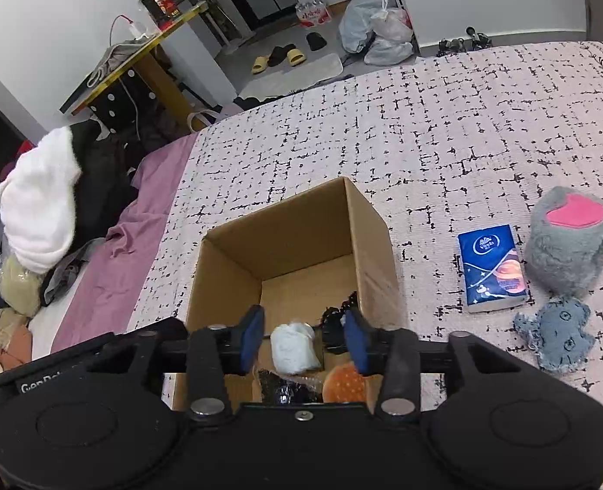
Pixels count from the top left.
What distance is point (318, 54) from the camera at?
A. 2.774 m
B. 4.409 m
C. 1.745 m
C
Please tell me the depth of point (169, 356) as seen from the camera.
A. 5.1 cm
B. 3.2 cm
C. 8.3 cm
C
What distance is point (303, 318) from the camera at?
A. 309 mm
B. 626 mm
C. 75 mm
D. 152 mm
A
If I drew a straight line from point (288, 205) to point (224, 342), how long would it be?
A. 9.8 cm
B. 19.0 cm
B
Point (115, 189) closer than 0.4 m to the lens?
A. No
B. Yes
A
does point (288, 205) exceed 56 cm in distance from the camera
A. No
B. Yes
A
